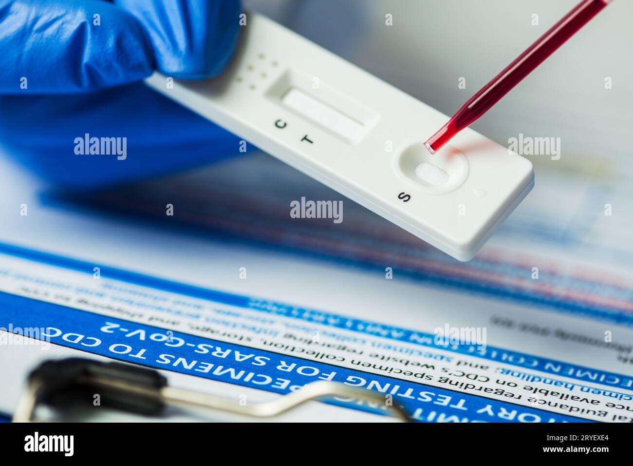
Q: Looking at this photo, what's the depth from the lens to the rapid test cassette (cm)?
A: 17.4cm
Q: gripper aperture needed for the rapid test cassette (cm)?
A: 2.0cm
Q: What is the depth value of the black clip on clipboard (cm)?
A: 15.5cm
